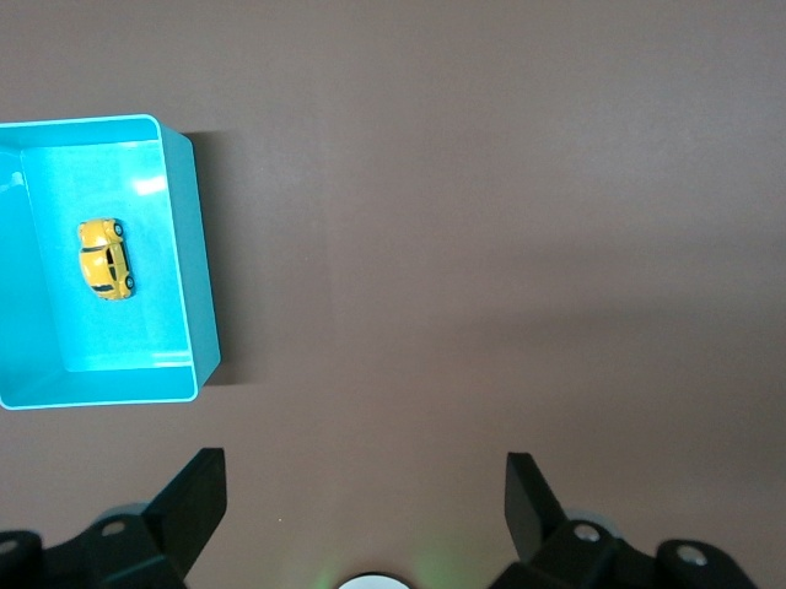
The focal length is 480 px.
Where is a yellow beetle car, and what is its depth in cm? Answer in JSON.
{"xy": [102, 257], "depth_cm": 59.2}
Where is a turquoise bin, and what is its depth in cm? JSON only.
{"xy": [75, 349], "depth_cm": 65.1}
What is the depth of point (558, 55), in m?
0.578
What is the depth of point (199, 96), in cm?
58.9
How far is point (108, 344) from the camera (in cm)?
65.0
